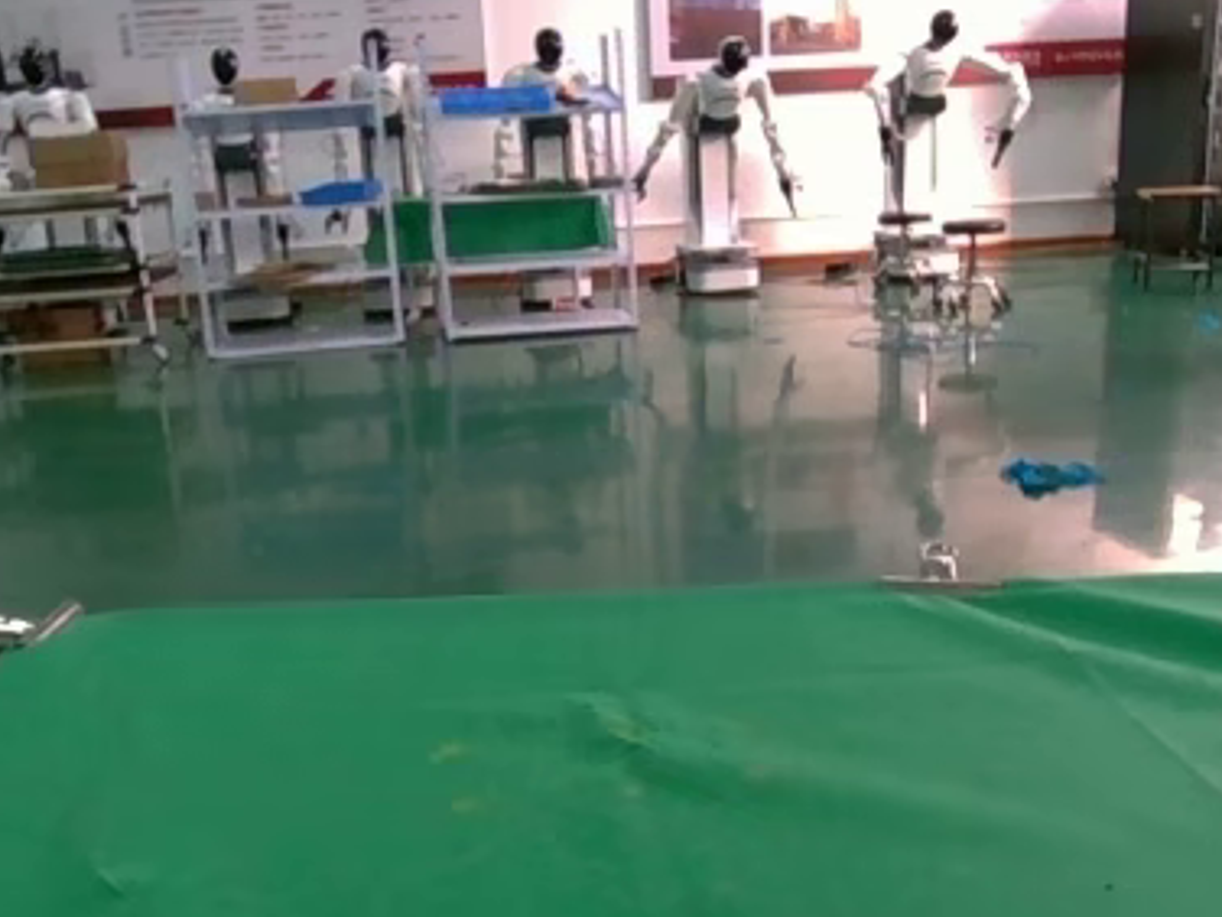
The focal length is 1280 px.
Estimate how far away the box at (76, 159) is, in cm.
498.9
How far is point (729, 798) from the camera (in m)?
0.613
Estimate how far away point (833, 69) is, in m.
6.126
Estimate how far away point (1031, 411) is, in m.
3.905
